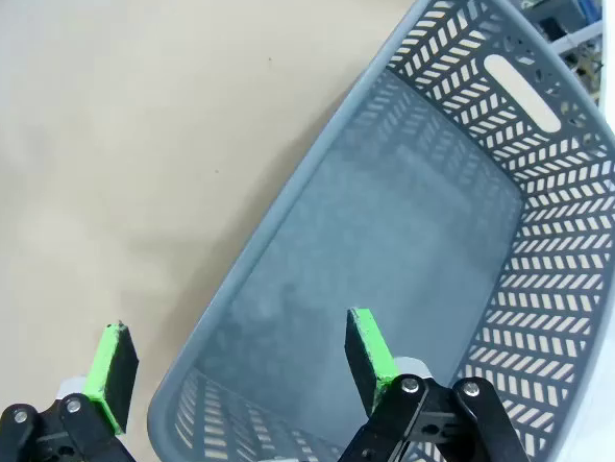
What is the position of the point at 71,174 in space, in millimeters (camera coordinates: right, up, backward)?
(-155, 37, -214)

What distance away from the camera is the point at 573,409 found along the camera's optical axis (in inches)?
6.87

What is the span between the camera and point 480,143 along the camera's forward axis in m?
0.31

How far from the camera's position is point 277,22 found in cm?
27.0

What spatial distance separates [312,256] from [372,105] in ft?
0.42

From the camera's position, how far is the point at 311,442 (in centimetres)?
22.8

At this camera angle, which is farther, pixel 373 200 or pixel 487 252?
pixel 487 252

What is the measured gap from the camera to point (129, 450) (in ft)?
0.68

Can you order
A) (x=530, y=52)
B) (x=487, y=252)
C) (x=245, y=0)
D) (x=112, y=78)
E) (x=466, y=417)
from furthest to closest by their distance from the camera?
(x=487, y=252), (x=245, y=0), (x=112, y=78), (x=530, y=52), (x=466, y=417)

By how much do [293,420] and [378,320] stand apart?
0.310 ft

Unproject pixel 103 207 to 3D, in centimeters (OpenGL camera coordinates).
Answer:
(-12.9, 1.5, -21.5)

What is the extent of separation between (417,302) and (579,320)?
0.410ft

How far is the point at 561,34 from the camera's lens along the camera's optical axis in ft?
4.97

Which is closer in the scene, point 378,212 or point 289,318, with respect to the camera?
point 289,318

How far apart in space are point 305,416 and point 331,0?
334 mm

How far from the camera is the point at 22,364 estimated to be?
0.624ft

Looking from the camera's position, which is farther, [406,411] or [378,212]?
[378,212]

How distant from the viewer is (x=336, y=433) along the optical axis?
9.78 inches

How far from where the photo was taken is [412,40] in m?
0.25

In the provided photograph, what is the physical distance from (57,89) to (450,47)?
285 millimetres

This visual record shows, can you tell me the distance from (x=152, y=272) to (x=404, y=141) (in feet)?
0.69

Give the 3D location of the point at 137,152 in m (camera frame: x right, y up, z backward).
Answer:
(-0.112, 0.051, -0.229)

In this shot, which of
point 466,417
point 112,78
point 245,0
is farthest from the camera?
point 245,0
